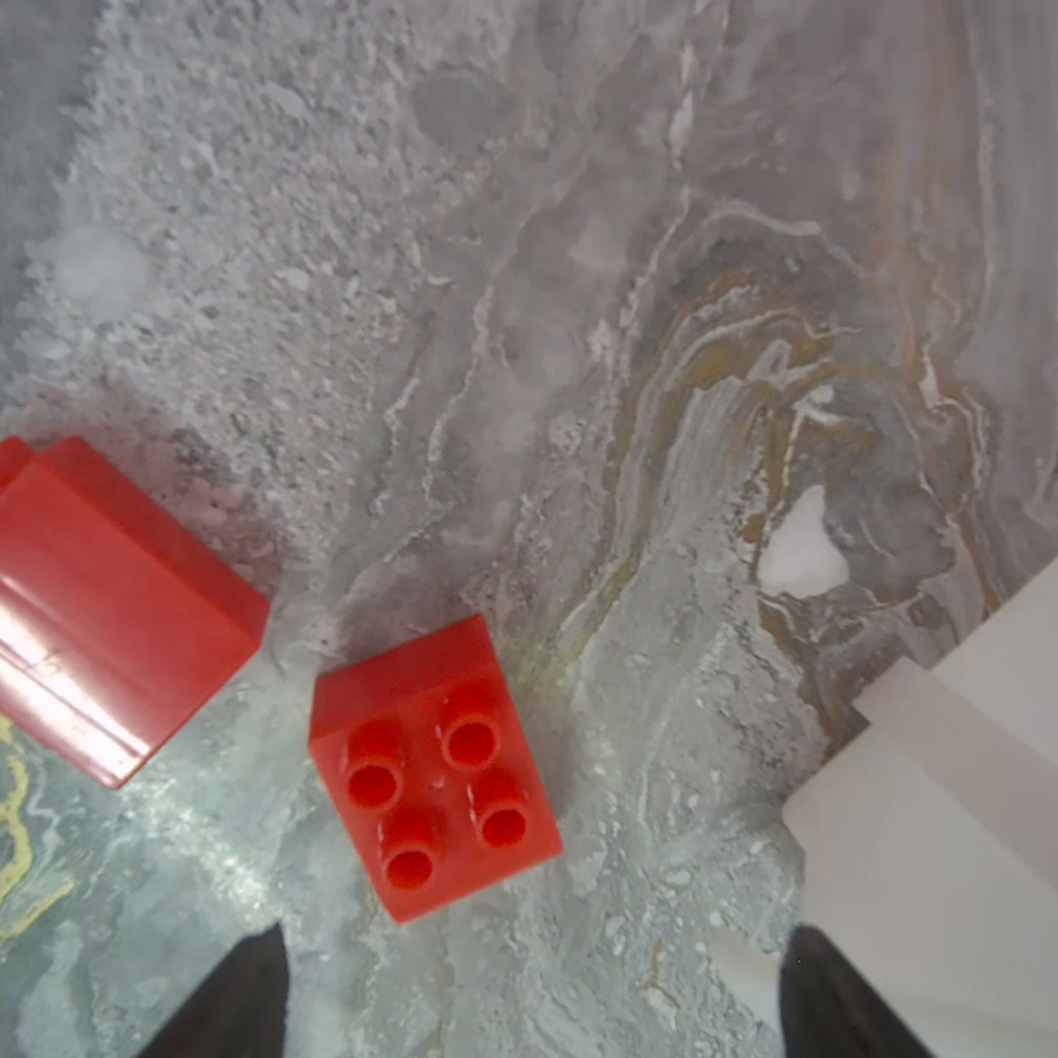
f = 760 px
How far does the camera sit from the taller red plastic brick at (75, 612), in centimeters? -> Estimated at 10.8 centimeters.
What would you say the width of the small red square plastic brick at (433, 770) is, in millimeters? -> Just about 31 millimeters.
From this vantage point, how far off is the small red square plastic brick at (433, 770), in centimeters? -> Approximately 12.3 centimeters.
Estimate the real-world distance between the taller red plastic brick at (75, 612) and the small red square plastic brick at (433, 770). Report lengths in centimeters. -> I'd say 5.7 centimeters.
